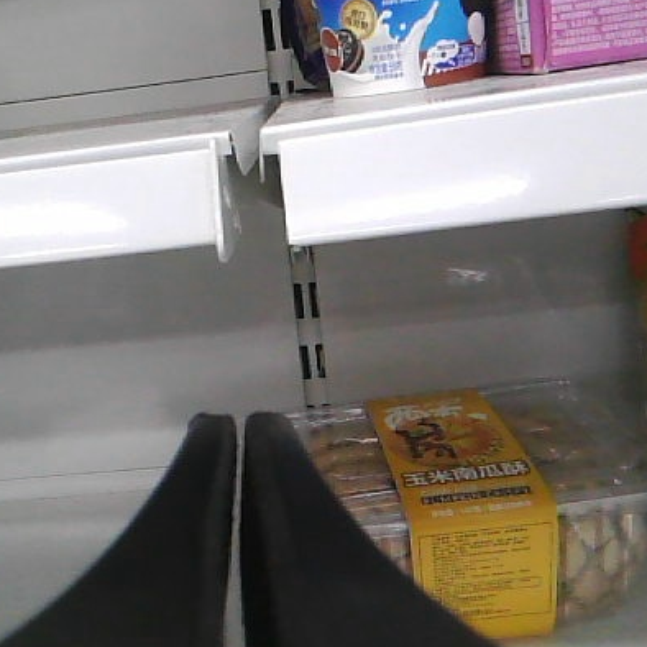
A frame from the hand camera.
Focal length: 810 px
The real-world length of the yellow label comes to approximately 14.7 centimeters.
From the image, the width of the yellow label is estimated at 7.2 centimeters.
Going straight from the yellow label to the pink box covers 23.8 centimeters.
Comparing the yellow label and the pink box, the more distant object is the yellow label.
